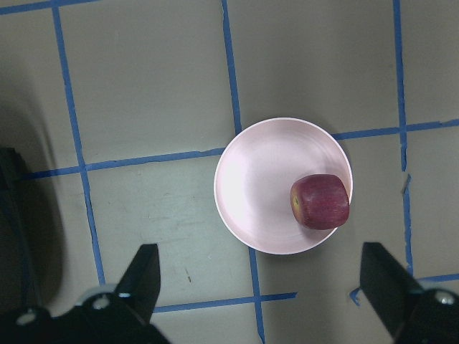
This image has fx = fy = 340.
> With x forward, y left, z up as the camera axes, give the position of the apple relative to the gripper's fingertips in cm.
(27.0, -9.6, 0.1)
